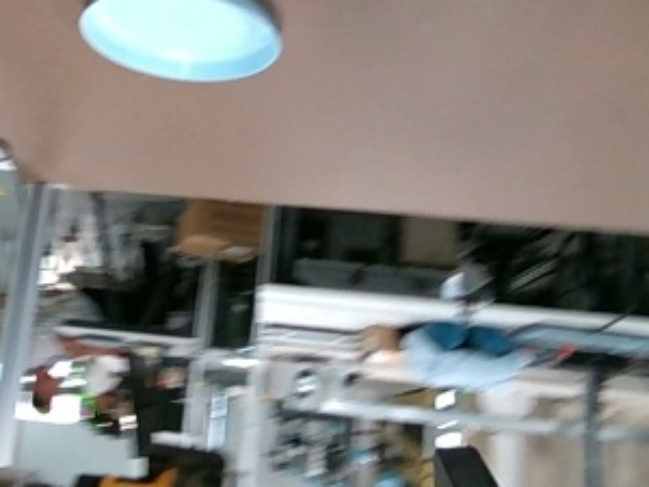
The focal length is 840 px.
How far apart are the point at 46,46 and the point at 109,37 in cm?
10.0

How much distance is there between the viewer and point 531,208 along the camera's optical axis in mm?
1313

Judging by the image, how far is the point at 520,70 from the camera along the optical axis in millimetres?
830

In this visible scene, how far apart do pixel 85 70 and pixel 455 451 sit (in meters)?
0.818

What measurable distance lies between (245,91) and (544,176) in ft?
1.479

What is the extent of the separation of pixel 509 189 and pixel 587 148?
0.633 feet

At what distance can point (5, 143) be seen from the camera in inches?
45.39

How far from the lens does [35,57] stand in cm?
85.7

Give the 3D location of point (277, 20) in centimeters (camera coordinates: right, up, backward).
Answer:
(-4.3, 20.3, -74.9)

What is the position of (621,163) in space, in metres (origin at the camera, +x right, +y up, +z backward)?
(0.371, 0.103, -1.083)

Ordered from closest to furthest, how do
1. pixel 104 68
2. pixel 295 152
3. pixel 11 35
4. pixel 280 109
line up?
pixel 11 35
pixel 104 68
pixel 280 109
pixel 295 152

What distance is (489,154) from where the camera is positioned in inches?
42.70

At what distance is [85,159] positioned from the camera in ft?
3.944

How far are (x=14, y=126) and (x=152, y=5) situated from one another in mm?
458

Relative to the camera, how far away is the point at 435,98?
0.909 m

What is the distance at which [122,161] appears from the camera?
1.203 m

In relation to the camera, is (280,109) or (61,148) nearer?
(280,109)

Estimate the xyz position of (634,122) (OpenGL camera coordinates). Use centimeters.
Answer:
(34.1, 13.6, -94.9)

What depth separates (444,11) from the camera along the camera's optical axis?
2.368ft

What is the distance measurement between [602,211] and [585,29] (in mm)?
604

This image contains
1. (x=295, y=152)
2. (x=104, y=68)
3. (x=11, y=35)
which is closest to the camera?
(x=11, y=35)
